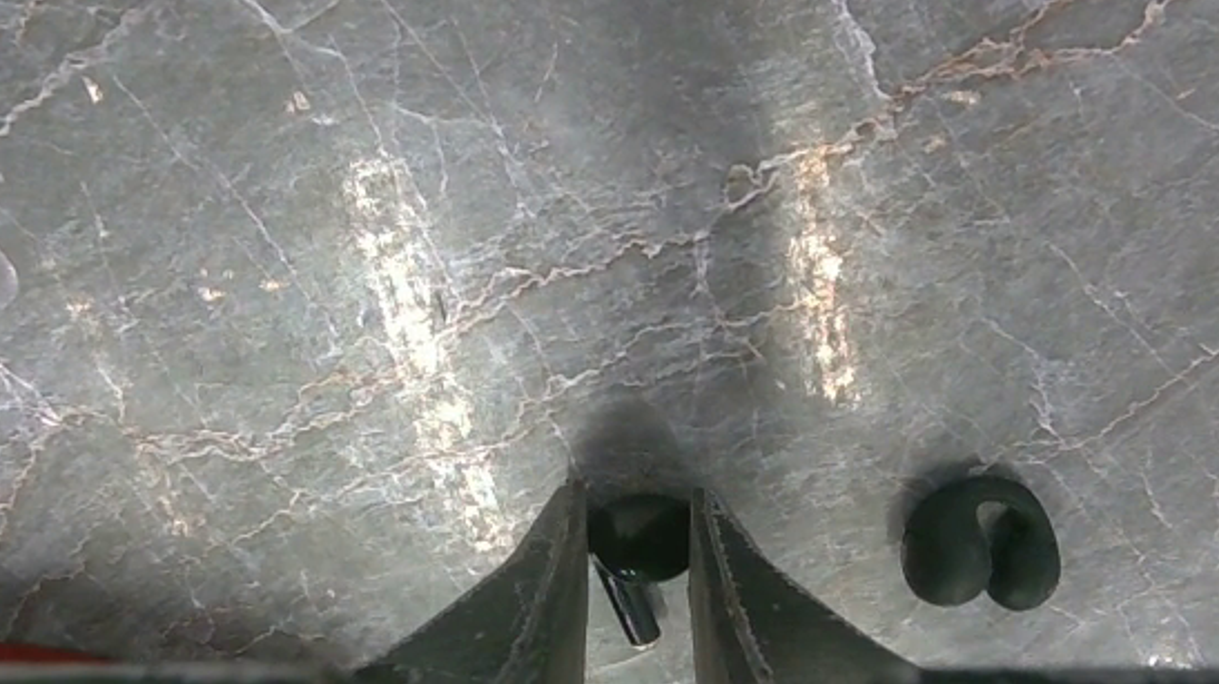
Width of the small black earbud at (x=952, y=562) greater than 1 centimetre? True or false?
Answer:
true
